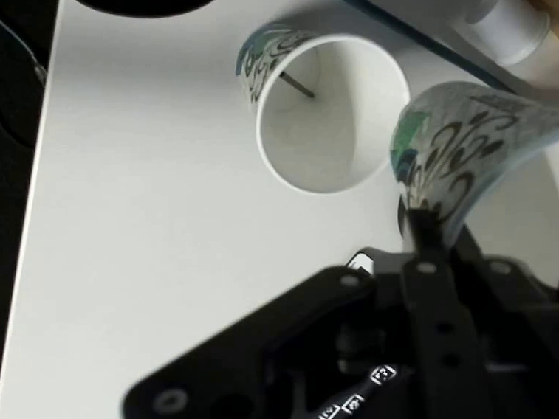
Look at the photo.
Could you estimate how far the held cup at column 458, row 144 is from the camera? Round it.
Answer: approximately 17 cm
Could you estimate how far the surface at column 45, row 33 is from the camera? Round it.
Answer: approximately 113 cm
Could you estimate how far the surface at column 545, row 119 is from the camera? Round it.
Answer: approximately 15 cm
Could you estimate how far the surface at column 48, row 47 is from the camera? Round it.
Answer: approximately 115 cm
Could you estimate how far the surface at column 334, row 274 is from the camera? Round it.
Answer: approximately 12 cm
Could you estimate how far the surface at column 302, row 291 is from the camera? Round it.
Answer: approximately 12 cm
